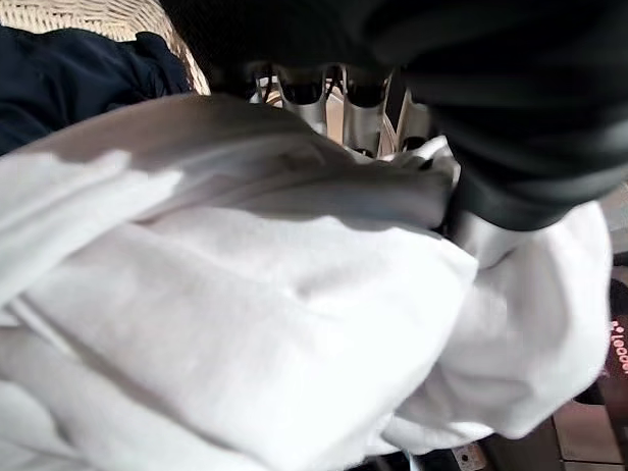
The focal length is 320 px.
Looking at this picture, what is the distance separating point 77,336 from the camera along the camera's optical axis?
7.5cm

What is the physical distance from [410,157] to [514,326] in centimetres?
6.2

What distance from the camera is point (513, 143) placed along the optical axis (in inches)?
2.79

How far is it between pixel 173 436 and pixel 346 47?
9.1cm

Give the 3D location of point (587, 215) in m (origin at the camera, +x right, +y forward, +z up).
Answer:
(0.084, 0.098, 0.006)

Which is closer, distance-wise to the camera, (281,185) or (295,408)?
(295,408)

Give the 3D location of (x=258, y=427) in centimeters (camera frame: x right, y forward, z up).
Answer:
(-1.2, 6.9, -4.2)

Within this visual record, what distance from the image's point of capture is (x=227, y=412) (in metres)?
0.067

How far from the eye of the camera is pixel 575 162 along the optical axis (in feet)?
0.223

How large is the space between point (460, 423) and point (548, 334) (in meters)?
0.050

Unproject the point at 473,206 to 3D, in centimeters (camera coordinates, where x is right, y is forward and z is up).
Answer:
(4.6, 9.2, 0.8)

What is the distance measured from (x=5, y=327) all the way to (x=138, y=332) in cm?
4.0

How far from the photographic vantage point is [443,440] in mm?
118

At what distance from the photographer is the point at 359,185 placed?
98 mm

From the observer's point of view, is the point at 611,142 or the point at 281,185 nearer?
the point at 611,142

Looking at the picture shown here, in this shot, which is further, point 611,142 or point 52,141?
point 52,141

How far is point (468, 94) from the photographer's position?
6.7 centimetres

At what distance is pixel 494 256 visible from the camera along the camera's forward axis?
0.321ft

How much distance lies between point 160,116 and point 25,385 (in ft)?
0.259

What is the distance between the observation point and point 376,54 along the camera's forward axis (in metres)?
0.069
